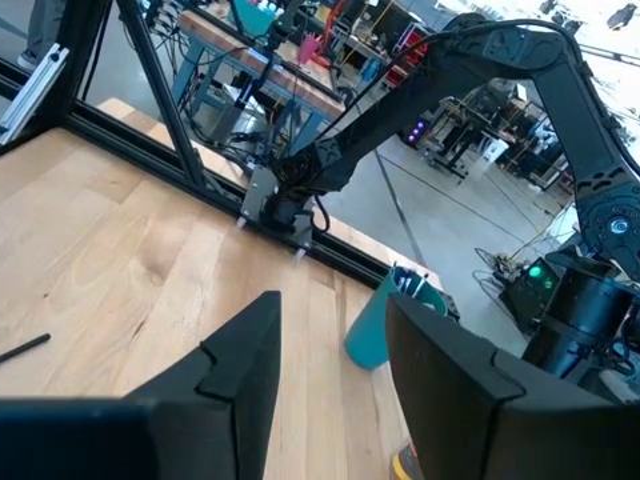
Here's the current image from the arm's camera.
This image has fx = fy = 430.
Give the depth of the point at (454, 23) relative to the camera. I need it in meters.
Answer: about 0.493 m
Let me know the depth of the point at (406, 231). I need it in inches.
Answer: about 145.8 in
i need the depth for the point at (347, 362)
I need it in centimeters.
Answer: about 55.7 cm
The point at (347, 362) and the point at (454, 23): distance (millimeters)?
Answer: about 423 mm
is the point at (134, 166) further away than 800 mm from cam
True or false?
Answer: false
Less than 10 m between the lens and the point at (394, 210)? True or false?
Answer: true
